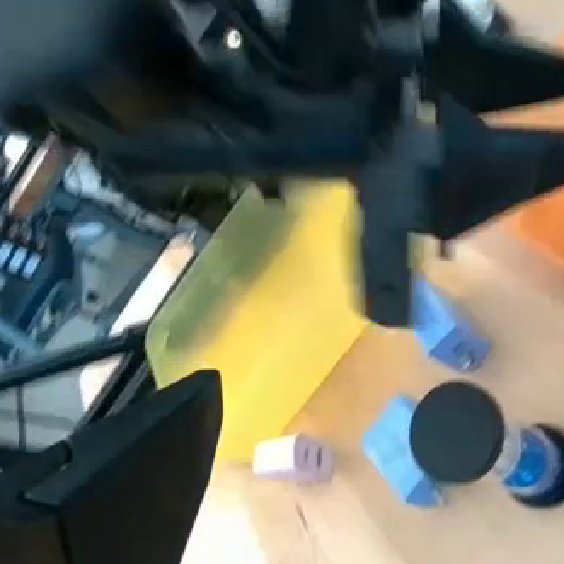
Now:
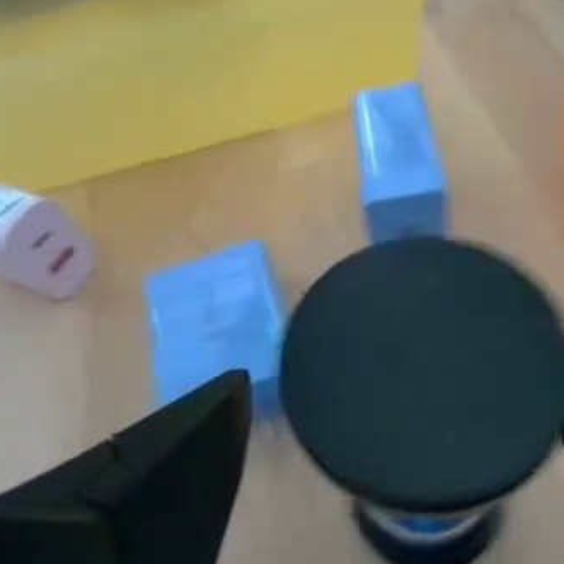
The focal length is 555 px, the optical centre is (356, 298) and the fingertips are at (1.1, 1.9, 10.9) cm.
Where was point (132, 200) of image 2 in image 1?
[328, 404]
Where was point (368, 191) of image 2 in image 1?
[425, 347]
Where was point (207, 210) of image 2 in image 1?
[363, 388]
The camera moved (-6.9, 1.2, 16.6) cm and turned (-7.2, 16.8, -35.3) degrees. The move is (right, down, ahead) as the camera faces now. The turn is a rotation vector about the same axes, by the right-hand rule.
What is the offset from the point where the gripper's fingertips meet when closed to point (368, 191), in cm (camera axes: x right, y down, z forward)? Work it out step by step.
Match in image 1: (425, 347)
Lens distortion: small
Without the rotation = (425, 347) rotated by (7.2, -16.8, 35.3) degrees = (251, 263)
Parallax in x = 251 - 368 = -117 px
Pixels from centre = 251 - 356 = -105 px
Depth = (focal length * move right - pixels from centre * move ahead) / parallax = (555 * (-6.9) - (-105) * 16.6) / (-117) = (-3829.5 - (-1743)) / (-117) = -2086.5 / (-117) = 17.8 cm
Right of the camera = (x - centre x) * depth / focal length = (368 - 356) * 17.8 / 555 = 0.4 cm
Down from the camera = (y - centre y) * depth / focal length = (191 - 298) * 17.8 / 555 = -3.4 cm
From the fingertips = (right, down, depth) - fingertips = (0.4, -3.4, 17.8) - (1.1, 1.9, 10.9) = (-0.7, -5.3, 6.9) cm
Between the fingers? no
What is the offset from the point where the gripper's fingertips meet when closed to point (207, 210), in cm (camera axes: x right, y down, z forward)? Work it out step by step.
Match in image 1: (363, 388)
Lens distortion: small
Without the rotation = (363, 388) rotated by (7.2, -16.8, 35.3) degrees = (172, 261)
Parallax in y = 261 - 210 = 51 px
Pixels from centre = 261 - 298 = -37 px
Depth = (focal length * move down - pixels from centre * move ahead) / parallax = (555 * 1.2 - (-37) * 16.6) / 51 = (666 - (-614.2)) / 51 = 1280.2 / 51 = 25.1 cm
Right of the camera = (x - centre x) * depth / focal length = (207 - 356) * 25.1 / 555 = -6.7 cm
Down from the camera = (y - centre y) * depth / focal length = (210 - 298) * 25.1 / 555 = -4.0 cm
From the fingertips = (right, down, depth) - fingertips = (-6.7, -4.0, 25.1) - (1.1, 1.9, 10.9) = (-7.8, -5.9, 14.2) cm
Between the fingers? no
